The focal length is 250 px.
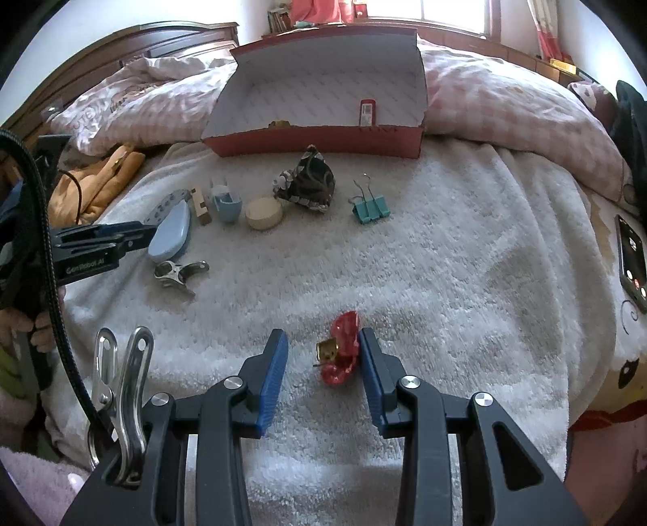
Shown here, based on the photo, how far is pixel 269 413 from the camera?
0.242ft

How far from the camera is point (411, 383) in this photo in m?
0.07

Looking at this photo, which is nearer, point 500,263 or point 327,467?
point 327,467

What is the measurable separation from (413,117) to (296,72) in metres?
0.20

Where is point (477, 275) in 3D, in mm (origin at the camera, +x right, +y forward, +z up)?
(104, 145, -3)

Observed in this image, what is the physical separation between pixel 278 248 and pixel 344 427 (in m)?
0.13

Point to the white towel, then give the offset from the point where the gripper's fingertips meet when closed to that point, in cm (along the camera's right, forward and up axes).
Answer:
[445, 263], offset (8.1, 2.5, 4.2)

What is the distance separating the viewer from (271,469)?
0.09 m

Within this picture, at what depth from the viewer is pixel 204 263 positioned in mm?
167

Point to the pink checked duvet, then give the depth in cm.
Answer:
(505, 101), 20.8 cm

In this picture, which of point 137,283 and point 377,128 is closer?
point 137,283

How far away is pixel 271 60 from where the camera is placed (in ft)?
0.91

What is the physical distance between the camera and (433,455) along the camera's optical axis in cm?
4.6

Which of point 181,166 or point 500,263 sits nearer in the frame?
point 500,263

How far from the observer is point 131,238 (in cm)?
16.5

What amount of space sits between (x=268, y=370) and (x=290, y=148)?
26.1cm

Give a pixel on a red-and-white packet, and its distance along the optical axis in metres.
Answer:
(367, 112), 0.256 metres

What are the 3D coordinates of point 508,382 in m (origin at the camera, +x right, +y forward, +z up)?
(0.104, 0.101, -0.062)

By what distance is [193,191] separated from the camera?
0.24 m

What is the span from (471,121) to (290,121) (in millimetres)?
240
